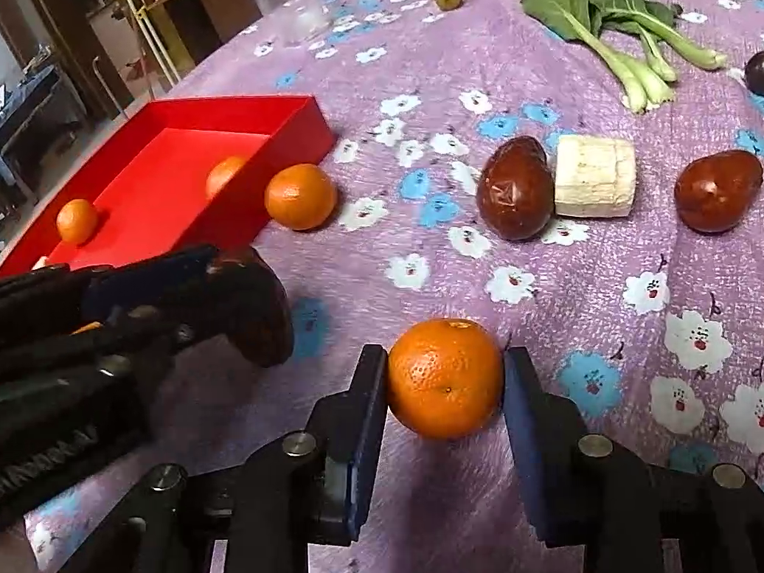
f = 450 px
Planning a pinch grasp on the orange at column 445, row 365: how wide is it?
0.029 meters

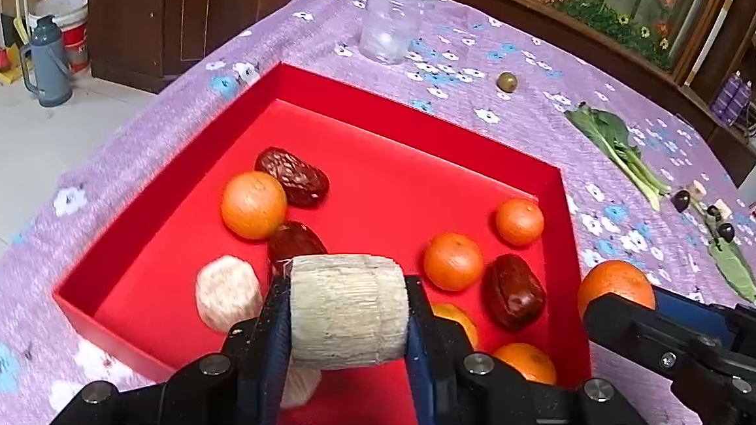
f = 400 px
Planning a pinch grasp on the pale cylindrical chunk at column 349, row 309: how wide is it?
0.030 meters

